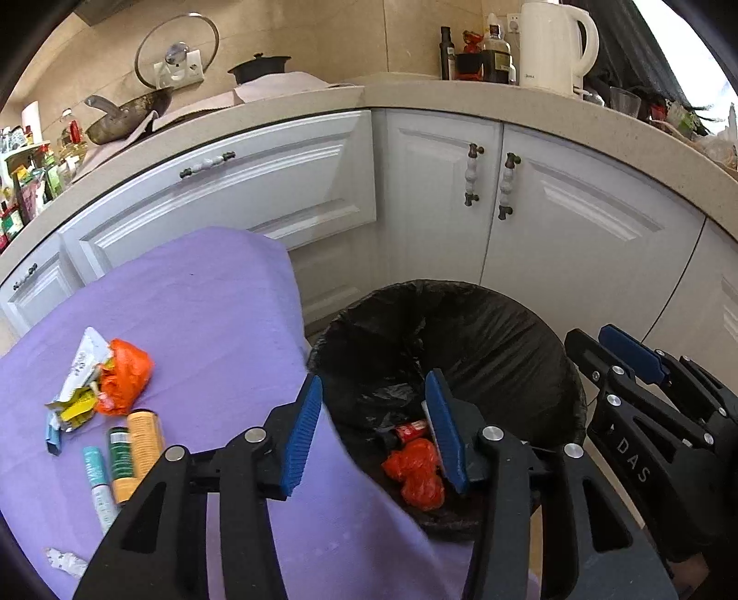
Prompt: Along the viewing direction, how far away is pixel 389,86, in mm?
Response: 467

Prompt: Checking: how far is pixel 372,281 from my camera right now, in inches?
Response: 37.5

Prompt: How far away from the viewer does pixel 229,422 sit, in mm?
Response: 136

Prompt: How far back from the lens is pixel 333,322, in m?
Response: 0.295

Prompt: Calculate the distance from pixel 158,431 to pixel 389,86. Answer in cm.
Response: 67.3

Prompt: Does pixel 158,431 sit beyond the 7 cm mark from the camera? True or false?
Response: true

